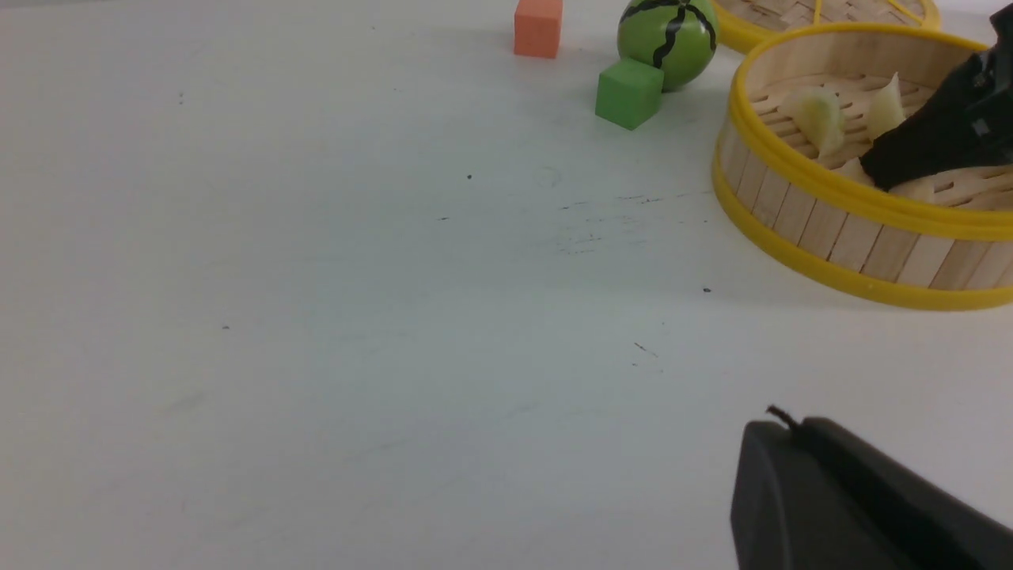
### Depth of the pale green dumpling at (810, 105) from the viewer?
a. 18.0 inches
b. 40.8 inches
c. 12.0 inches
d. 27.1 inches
a. 18.0 inches

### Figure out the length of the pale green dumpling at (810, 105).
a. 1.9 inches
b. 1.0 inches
a. 1.9 inches

